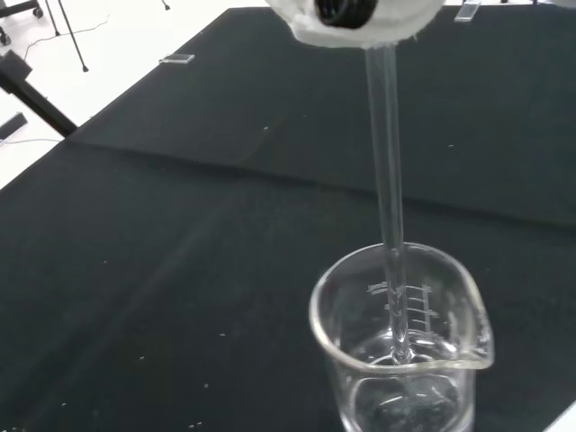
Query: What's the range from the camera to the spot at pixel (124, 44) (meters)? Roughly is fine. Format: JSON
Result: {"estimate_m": 2.83}
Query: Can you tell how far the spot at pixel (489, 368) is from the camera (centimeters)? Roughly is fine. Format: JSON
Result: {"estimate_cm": 30}
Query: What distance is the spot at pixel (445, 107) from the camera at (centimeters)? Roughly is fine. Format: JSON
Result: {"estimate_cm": 49}
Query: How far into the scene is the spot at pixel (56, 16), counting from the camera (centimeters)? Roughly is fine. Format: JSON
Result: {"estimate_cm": 338}
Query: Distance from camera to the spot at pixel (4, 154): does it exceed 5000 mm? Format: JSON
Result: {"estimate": false}
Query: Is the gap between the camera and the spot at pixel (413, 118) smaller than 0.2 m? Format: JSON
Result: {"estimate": false}
